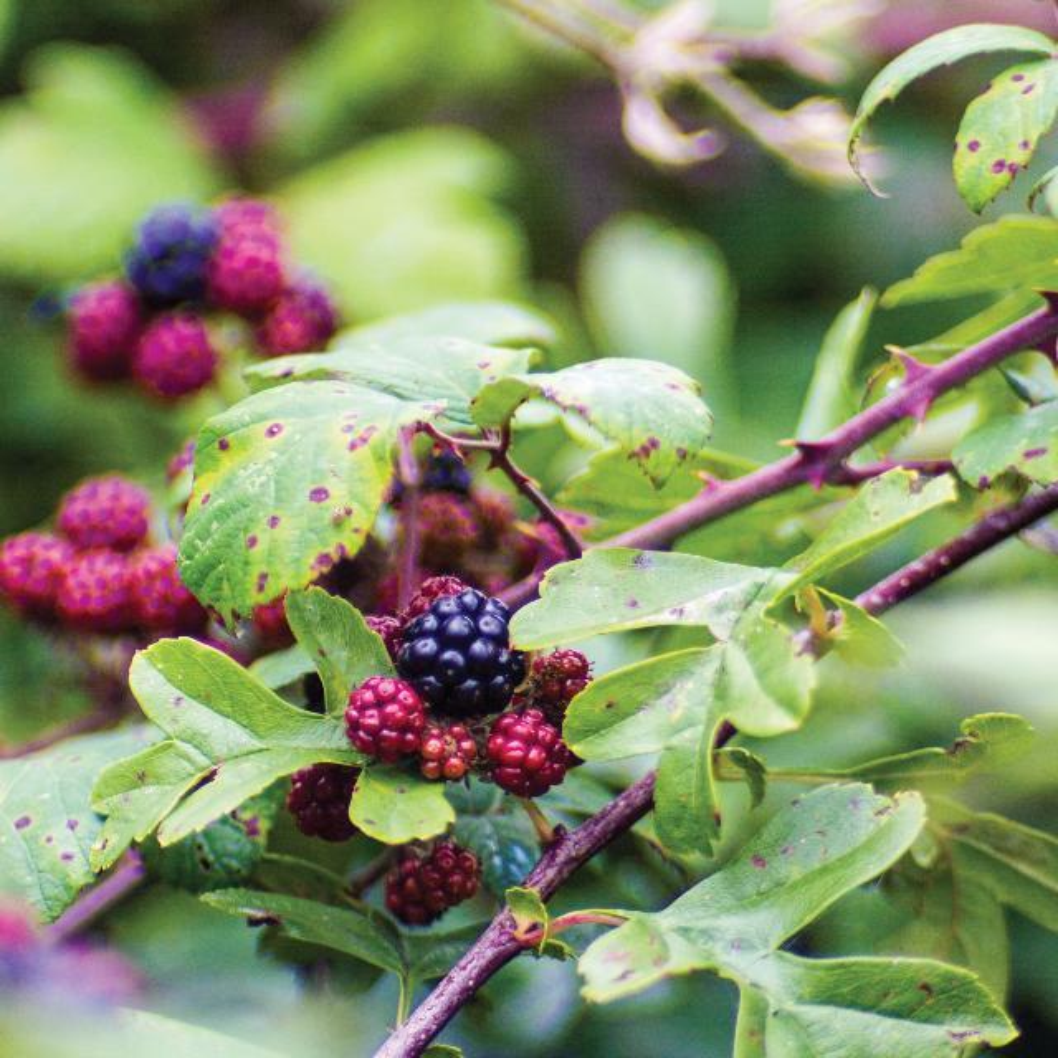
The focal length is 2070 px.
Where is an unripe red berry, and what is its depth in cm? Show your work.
Location: (104, 329)
Endpoints: (100, 381), (109, 283)
Span in pixels = √((109 − 100)² + (381 − 283)²) = 98 px
True span ≈ 1.7 cm
Distance from the camera = focal length × true span ÷ span in pixels = 2070 × 1.7 ÷ 98 = 35.9 cm
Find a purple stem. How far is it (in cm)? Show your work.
Location: (98, 898)
Endpoints: (50, 941), (142, 862)
Span in pixels = √((142 − 50)² + (941 − 862)²) = 121 px
True span ≈ 1.7 cm
Distance from the camera = focal length × true span ÷ span in pixels = 2070 × 1.7 ÷ 121 = 29.1 cm
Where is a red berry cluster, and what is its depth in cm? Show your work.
Location: (194, 291)
Endpoints: (68, 344), (290, 268)
Span in pixels = √((290 − 68)² + (344 − 268)²) = 235 px
True span ≈ 4.1 cm
Distance from the camera = focal length × true span ÷ span in pixels = 2070 × 4.1 ÷ 235 = 36.1 cm
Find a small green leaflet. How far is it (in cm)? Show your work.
Location: (786, 906)
Endpoints: (624, 913), (1010, 1025)
Span in pixels = √((1010 − 624)² + (1025 − 913)²) = 402 px
True span ≈ 4.6 cm
Distance from the camera = focal length × true span ÷ span in pixels = 2070 × 4.6 ÷ 402 = 23.7 cm
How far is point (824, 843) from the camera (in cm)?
24.3
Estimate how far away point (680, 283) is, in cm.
47.4
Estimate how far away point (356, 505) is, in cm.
25.4
